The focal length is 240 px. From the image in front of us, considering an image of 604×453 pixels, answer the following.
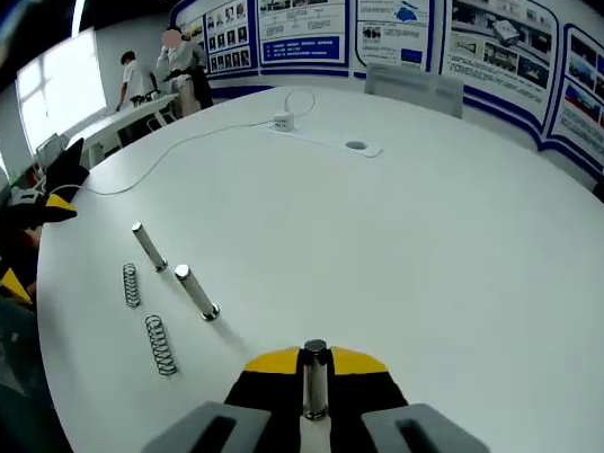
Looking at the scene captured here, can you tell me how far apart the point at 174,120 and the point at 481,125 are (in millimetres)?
2777

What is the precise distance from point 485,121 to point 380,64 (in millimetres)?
1215

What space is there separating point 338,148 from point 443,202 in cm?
20.9

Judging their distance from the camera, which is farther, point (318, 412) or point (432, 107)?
point (432, 107)

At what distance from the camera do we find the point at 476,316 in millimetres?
157

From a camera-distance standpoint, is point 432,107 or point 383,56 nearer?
point 432,107

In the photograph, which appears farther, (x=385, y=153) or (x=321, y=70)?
(x=321, y=70)

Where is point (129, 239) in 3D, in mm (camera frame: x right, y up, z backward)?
(-231, -14, -256)

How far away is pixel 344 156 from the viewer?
0.385 metres

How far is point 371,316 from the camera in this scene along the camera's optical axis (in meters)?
0.172

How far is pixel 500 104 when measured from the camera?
1.141 m

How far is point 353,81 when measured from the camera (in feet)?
6.177

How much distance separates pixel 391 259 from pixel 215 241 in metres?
0.181

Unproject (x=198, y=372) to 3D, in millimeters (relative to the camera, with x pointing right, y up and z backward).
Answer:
(-79, -107, -141)

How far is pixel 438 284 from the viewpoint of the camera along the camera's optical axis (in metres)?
0.187

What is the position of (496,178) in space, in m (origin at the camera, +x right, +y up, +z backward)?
(0.372, 0.099, -0.341)

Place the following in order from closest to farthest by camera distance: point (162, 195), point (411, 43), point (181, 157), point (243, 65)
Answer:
point (162, 195) < point (181, 157) < point (411, 43) < point (243, 65)

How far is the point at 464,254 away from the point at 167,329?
0.984ft

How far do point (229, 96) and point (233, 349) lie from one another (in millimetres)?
3612

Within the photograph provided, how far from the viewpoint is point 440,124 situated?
0.576 m

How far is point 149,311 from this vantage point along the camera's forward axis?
0.588ft

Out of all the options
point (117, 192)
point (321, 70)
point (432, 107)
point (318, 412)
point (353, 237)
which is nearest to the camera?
point (318, 412)

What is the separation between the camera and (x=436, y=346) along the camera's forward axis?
0.145 meters
